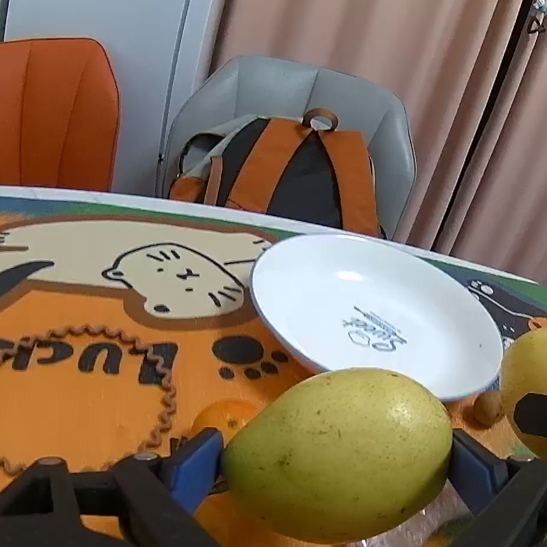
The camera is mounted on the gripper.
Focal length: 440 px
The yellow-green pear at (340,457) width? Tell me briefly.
It's about 7.0cm across.

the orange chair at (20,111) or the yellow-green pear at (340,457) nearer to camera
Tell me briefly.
The yellow-green pear, by the look of it.

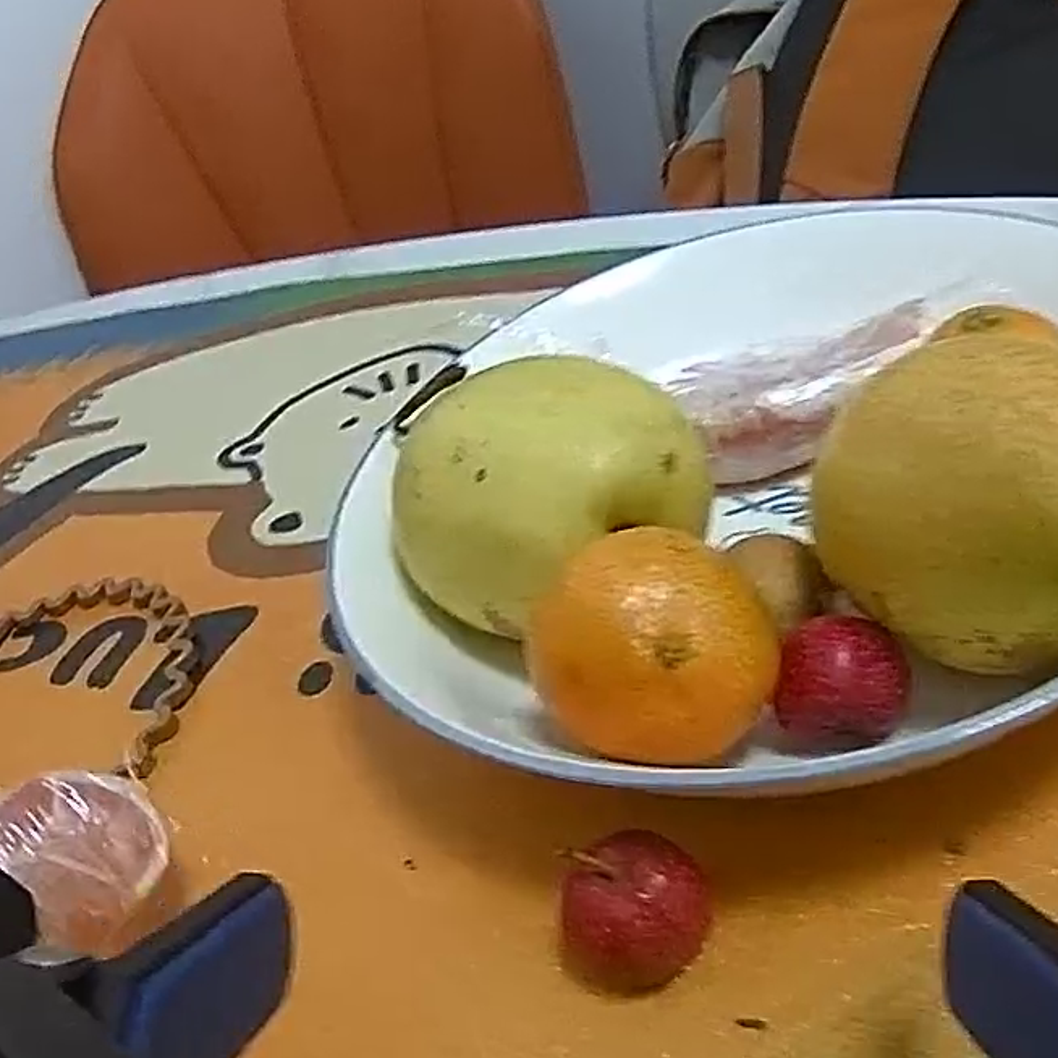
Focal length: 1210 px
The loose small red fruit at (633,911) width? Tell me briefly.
It's about 2.6cm across.

